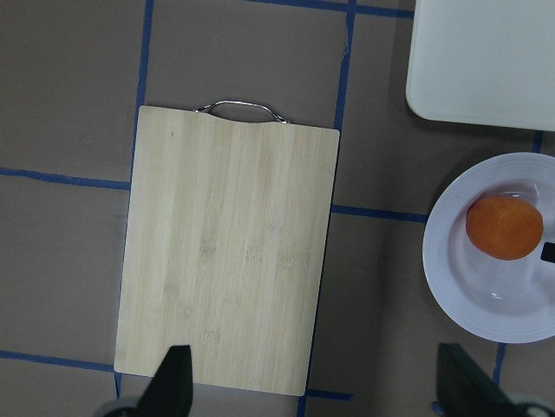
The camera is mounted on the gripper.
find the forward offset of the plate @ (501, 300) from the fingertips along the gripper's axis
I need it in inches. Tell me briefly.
About 12.7 inches, forward only.
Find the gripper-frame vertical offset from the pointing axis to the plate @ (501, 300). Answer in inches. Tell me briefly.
You'd move 3.4 inches down.
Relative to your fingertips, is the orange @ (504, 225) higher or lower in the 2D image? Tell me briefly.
In the 2D image, the orange @ (504, 225) appears higher than the fingertips.
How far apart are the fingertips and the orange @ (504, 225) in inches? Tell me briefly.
My estimate: 13.8 inches.
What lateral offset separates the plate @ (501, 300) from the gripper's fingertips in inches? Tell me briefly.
Just about 10.2 inches right.
